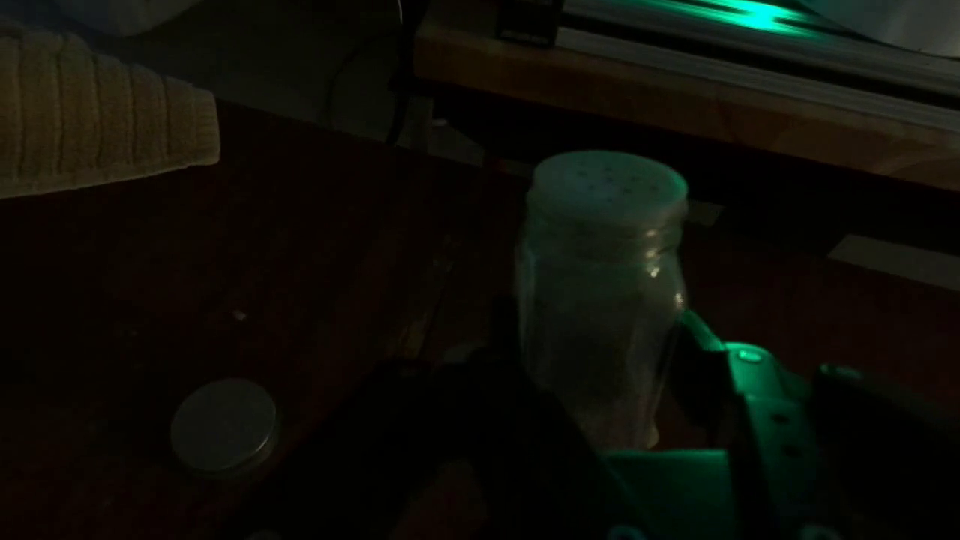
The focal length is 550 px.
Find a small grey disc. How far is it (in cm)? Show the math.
Position in the image: (223, 427)
Edge pixels: (201, 386), (248, 471)
Apparent size = √((248 − 201)² + (471 − 386)²) = 97 px
True size ≈ 4.5 cm
Distance = focal length × true size / apparent size = 550 × 4.5 / 97 = 25.5 cm
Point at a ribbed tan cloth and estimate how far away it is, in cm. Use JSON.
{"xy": [98, 121], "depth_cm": 35.2}
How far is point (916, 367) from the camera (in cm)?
31.9
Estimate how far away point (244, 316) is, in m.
0.29
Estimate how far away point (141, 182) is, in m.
0.34
